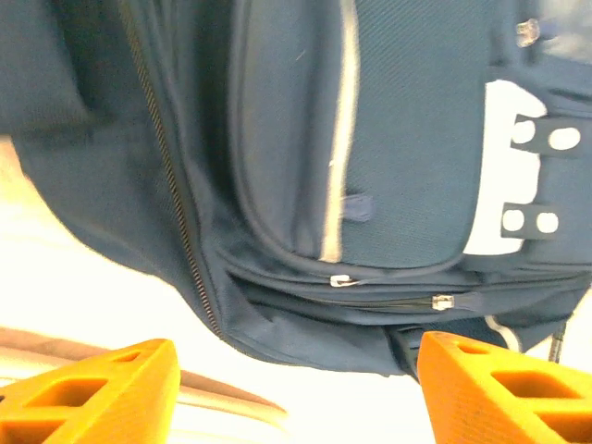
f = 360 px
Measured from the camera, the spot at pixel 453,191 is 21.1 cm away.
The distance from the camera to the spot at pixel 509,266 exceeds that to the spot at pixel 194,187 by 12.7 cm.
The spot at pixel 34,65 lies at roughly 11.9 cm from the camera.
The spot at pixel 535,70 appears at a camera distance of 24.7 cm.
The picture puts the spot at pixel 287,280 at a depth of 17.5 cm.
